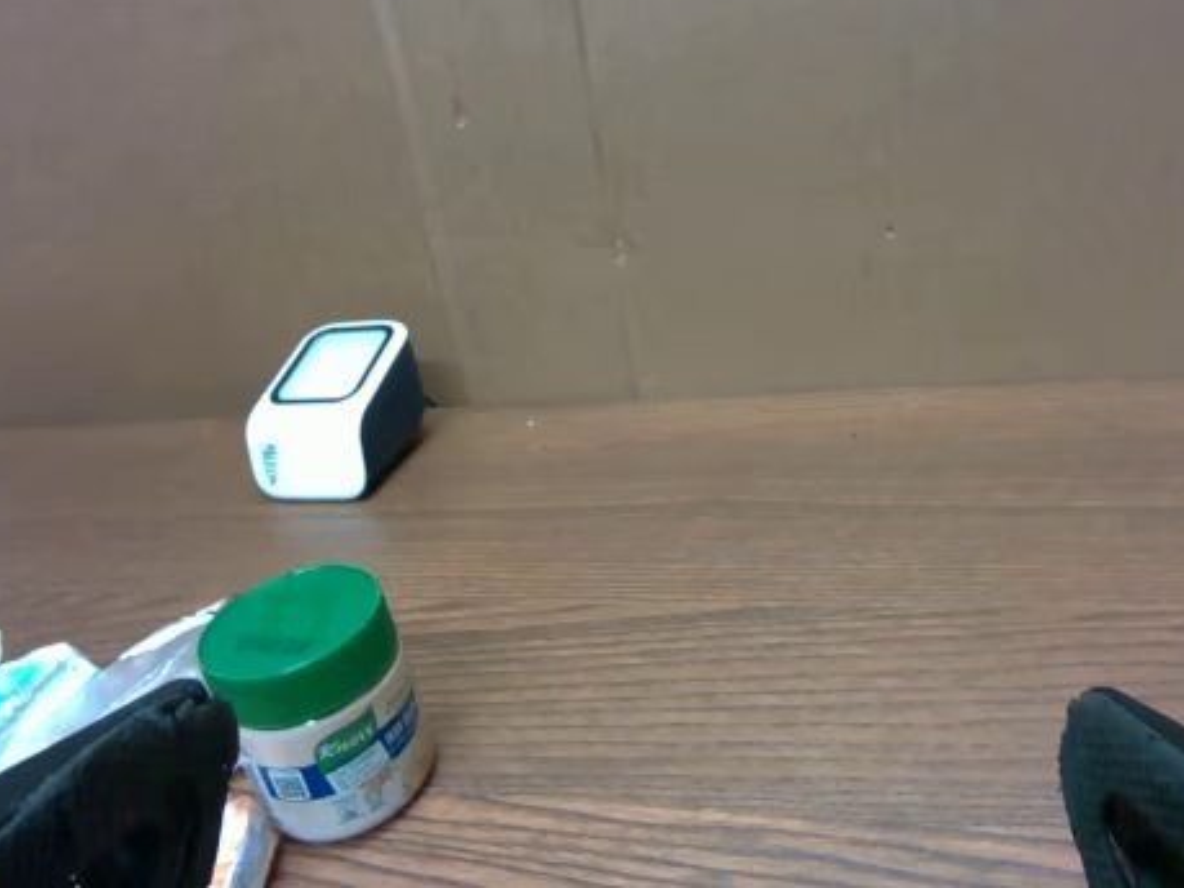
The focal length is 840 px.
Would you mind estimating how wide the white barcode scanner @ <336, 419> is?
0.116 metres
